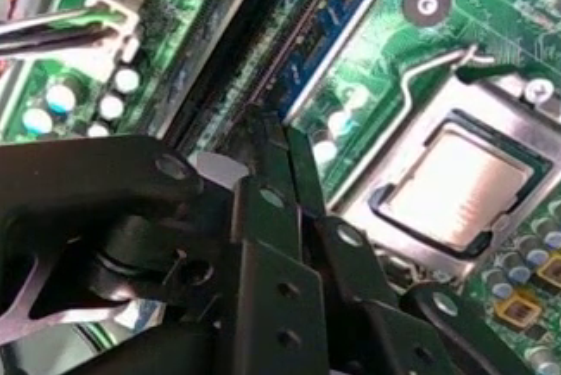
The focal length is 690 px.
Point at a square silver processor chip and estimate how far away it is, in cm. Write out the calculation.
Location: (465, 184)
Endpoints: (426, 236), (487, 142)
Size in pixels = sqrt((487 - 426)^2 + (236 - 142)^2) = 112 px
Actual size ≈ 3.2 cm
Depth = focal length * actual size / size in pixels = 690 * 3.2 / 112 = 19.7 cm
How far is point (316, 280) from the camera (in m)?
0.10
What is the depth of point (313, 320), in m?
0.09
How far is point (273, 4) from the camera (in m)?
0.17
